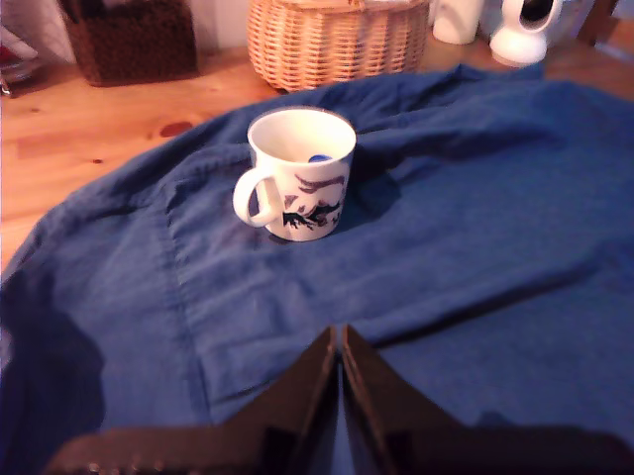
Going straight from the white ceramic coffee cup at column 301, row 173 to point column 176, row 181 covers 0.127m.
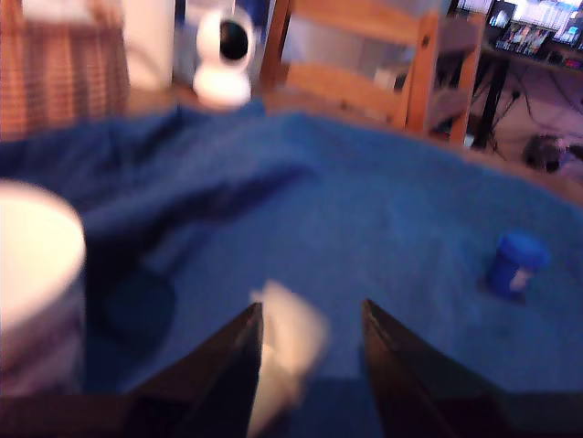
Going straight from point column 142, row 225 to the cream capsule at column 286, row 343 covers 0.103m.
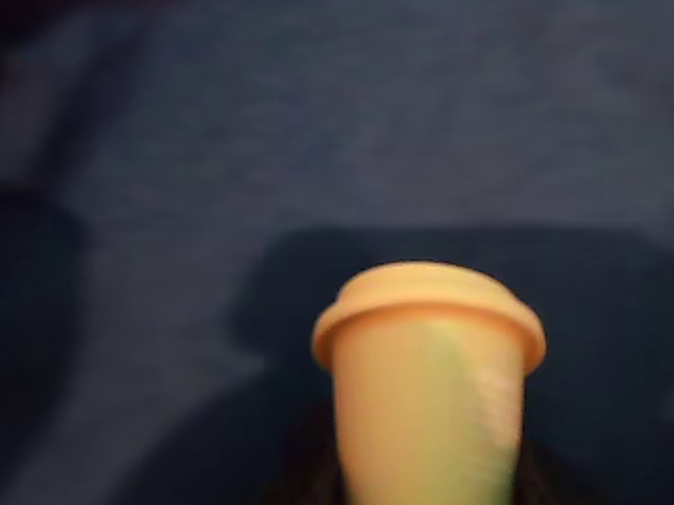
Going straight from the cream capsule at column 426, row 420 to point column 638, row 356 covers 0.063m.
